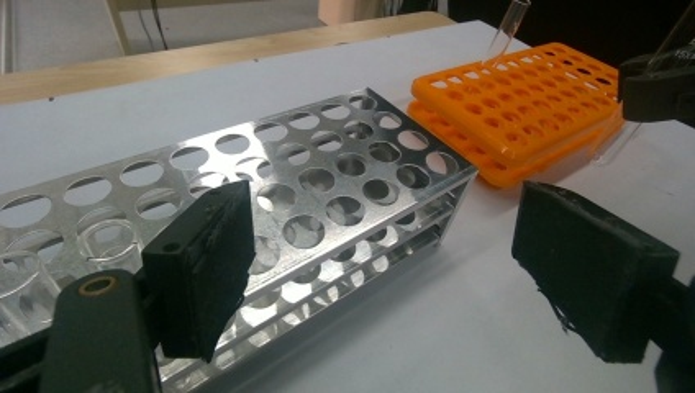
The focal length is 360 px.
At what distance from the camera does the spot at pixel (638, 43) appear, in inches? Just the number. 33.3
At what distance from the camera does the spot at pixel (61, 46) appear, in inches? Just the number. 67.8
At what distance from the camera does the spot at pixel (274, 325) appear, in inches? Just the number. 7.1
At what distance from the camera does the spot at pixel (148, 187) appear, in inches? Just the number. 6.5
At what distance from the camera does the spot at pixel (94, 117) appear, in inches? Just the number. 12.2
